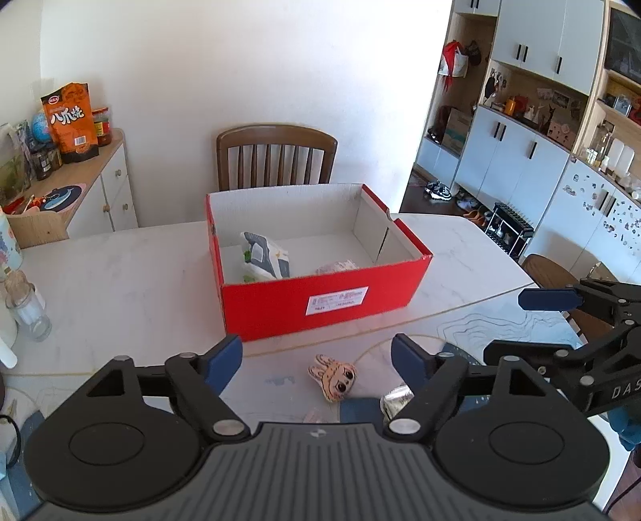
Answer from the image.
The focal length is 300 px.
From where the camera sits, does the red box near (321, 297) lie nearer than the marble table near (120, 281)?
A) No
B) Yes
B
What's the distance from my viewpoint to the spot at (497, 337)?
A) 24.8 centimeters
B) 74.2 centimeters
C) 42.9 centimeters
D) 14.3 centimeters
C
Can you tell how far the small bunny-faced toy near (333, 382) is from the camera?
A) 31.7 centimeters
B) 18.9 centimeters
A
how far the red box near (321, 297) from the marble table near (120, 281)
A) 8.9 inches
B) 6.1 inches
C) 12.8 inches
C
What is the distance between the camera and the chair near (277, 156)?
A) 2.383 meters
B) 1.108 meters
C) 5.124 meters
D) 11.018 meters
B
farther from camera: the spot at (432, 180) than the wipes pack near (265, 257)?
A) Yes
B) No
A
